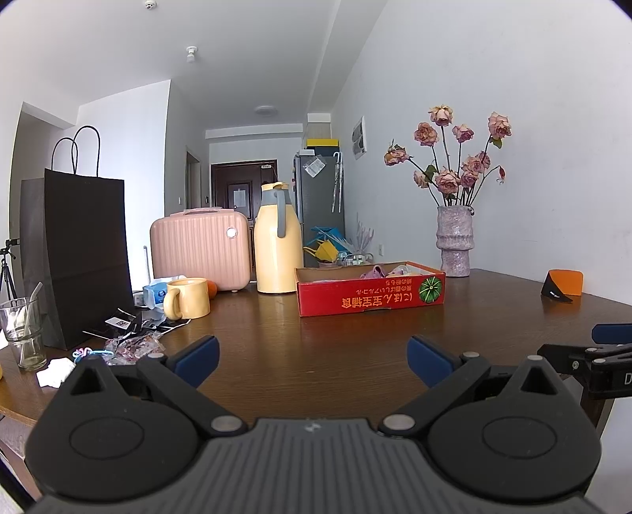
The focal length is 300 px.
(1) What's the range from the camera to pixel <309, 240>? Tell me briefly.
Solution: Somewhere near 3.47 m.
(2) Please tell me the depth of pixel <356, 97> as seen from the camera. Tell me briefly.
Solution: Estimated at 2.58 m.
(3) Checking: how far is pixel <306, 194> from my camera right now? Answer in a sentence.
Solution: It's roughly 3.46 m from the lens.
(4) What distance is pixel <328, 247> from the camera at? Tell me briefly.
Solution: About 3.10 m from the camera.
